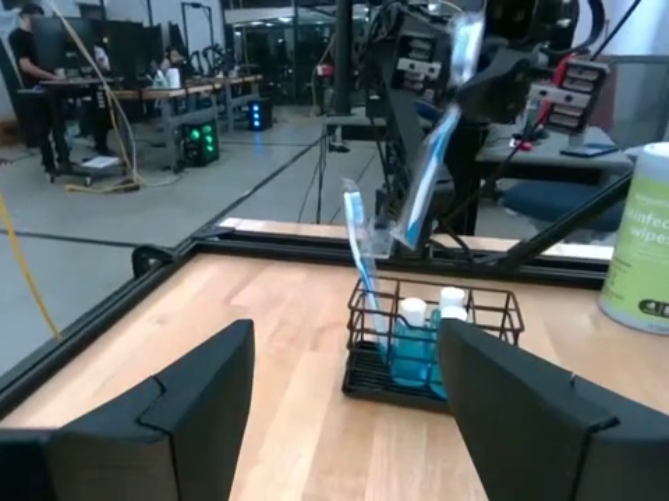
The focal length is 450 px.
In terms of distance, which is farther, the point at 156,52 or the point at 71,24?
the point at 156,52

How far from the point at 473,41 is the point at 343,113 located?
104.9 cm

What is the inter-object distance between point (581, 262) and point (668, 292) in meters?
0.173

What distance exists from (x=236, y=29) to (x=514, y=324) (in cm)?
600.2

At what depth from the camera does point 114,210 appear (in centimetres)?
362.4

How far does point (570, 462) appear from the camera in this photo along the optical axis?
0.208 feet

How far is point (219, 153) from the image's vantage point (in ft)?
18.259

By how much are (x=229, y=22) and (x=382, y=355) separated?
238.11 inches

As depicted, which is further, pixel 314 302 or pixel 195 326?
pixel 314 302

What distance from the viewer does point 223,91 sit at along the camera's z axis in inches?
230.65

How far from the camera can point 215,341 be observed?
0.089 m

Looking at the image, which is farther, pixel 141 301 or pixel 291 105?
pixel 291 105

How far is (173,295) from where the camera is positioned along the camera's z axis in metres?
0.633

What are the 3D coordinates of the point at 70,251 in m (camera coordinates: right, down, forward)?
(-1.758, 0.004, 2.864)

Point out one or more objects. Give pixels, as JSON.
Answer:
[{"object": "black wire holder", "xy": [431, 340]}]

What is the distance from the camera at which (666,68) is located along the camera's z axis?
2.175 meters

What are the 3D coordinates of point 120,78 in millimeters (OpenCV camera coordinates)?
(-2197, -1764, 4465)

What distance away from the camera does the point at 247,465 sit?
0.371 metres
